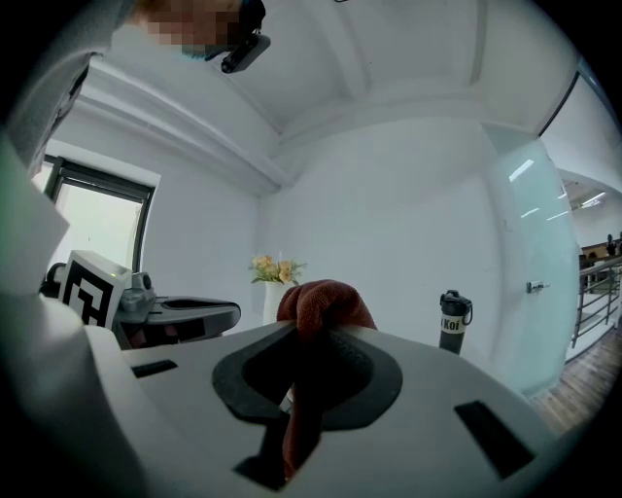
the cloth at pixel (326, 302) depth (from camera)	3.9 inches
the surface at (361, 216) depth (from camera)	43.3 inches
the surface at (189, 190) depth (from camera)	37.9 inches
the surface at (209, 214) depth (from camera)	44.7 inches
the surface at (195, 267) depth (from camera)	39.6 inches
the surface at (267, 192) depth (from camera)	63.3 inches
